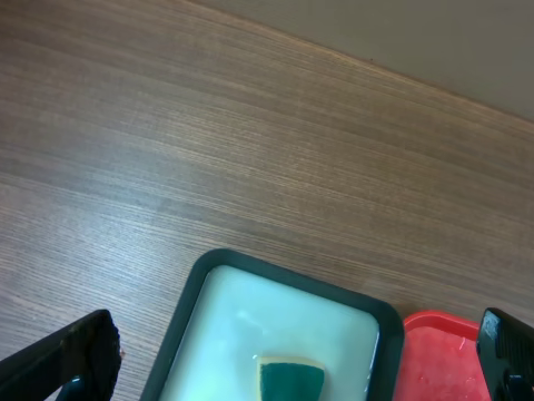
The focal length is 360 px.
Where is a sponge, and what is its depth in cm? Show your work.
Position in the image: (292, 377)
Opposite edges: (258, 378), (324, 378)
Size in the image = 324 - 258 = 66 px
Physical size ~ 5.3 cm
Depth = focal length * physical size / size in the image = 360 * 5.3 / 66 = 28.9 cm
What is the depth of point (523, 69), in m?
0.39
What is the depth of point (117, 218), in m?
0.34
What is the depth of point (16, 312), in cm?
30.7
